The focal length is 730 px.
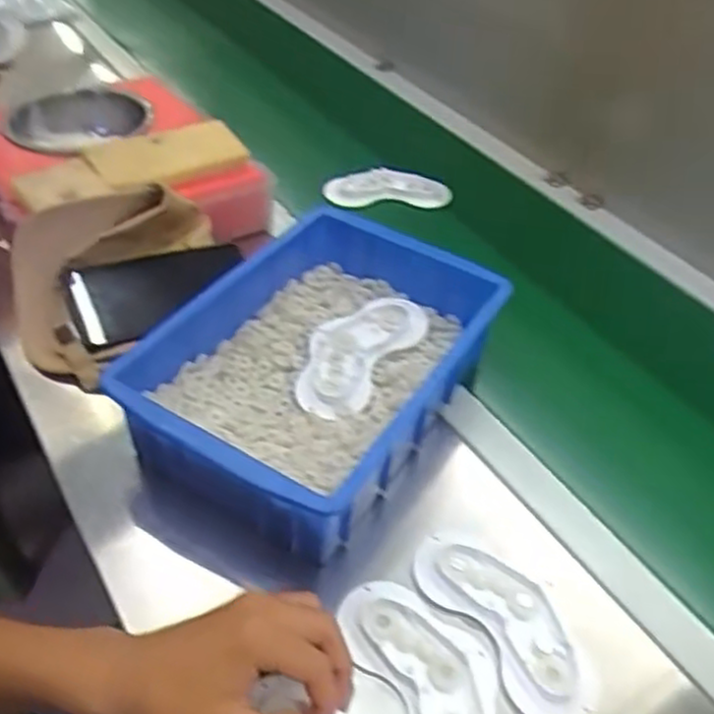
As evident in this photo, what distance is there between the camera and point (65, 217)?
70.1 cm

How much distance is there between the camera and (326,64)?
1.317 m

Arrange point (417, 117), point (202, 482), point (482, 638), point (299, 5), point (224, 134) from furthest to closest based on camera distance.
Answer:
point (299, 5), point (417, 117), point (224, 134), point (202, 482), point (482, 638)

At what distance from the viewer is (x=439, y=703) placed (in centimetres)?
45.3

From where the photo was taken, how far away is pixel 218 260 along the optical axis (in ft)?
2.385

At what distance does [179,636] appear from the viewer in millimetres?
415

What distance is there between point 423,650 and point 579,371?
35.0cm

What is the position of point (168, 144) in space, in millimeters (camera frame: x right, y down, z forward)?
(-210, -238, 813)

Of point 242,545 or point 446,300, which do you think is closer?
point 242,545

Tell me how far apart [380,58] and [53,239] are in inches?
31.60

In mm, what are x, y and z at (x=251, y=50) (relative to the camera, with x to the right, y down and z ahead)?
(-193, -559, 1330)

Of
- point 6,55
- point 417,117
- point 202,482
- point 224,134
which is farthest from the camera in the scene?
point 417,117

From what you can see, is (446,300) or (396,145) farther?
(396,145)

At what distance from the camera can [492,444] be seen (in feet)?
2.048

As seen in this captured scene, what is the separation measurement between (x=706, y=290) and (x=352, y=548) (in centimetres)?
48.5

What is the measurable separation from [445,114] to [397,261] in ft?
1.701

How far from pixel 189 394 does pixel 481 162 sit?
23.92 inches

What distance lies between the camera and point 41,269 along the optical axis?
2.247 ft

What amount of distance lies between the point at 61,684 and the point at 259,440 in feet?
0.706

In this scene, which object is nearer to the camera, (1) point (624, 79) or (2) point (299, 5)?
(1) point (624, 79)

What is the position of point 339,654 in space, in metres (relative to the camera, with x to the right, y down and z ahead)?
(-0.010, 0.181, 0.443)

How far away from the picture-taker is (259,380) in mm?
629

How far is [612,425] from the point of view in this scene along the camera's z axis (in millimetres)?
701
